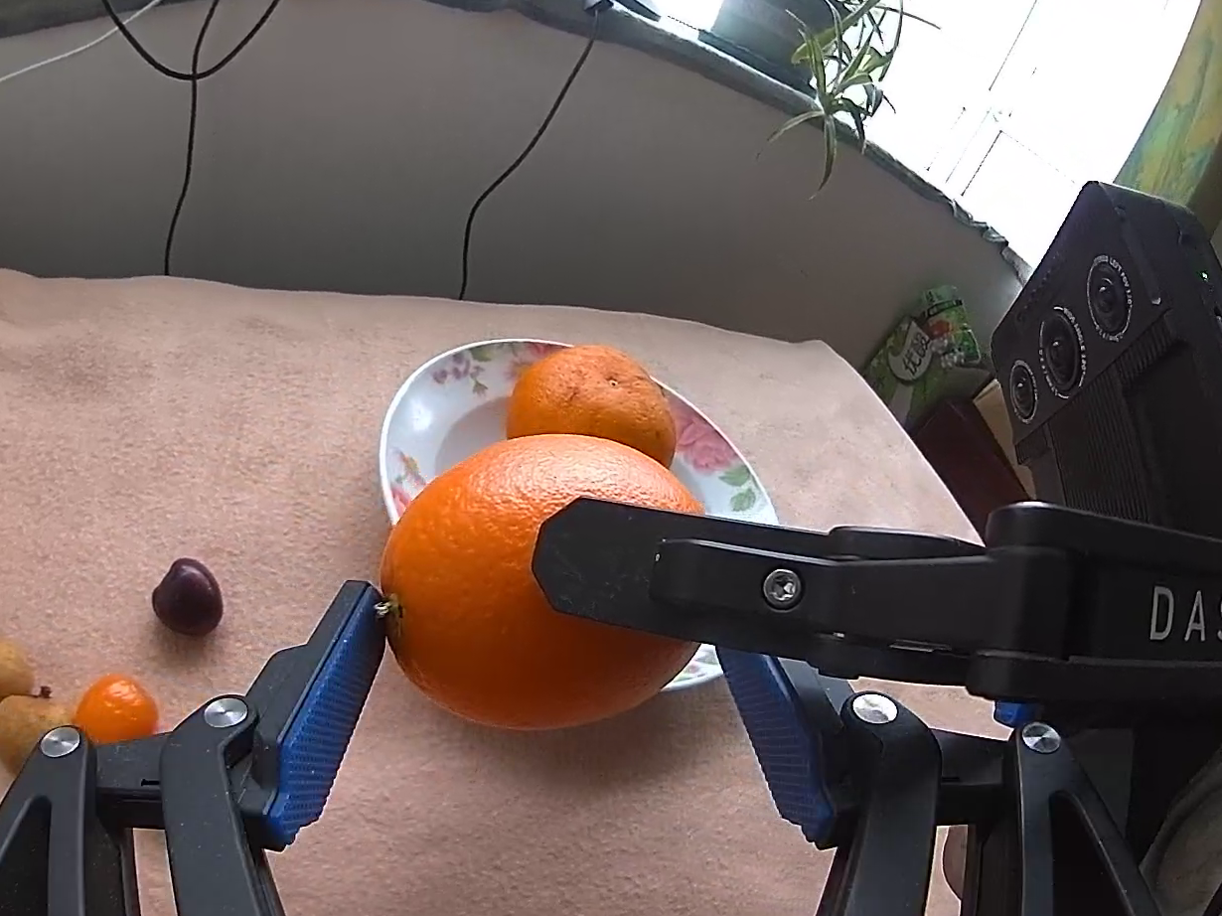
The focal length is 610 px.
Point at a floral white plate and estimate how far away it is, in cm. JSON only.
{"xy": [449, 408], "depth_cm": 25.6}
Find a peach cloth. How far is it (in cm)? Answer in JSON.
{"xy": [609, 888], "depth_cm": 15.2}
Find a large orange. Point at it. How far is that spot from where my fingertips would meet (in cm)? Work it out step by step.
Where the fingertips would meet: pixel (549, 589), depth ≈ 13.1 cm
Large orange: pixel (592, 390), depth ≈ 23.5 cm
Ahead = object depth - fingertip depth = 23.5 - 13.1 = 10.4 cm
Right of the fingertips ≈ 1.7 cm
Down from the fingertips ≈ -5.0 cm
Straight-line distance = √(ahead² + right² + down²) = √(10.4² + 1.7² + (-5.0)²) = 11.7 cm
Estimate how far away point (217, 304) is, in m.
0.275
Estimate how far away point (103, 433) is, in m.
0.199
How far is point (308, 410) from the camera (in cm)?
25.3
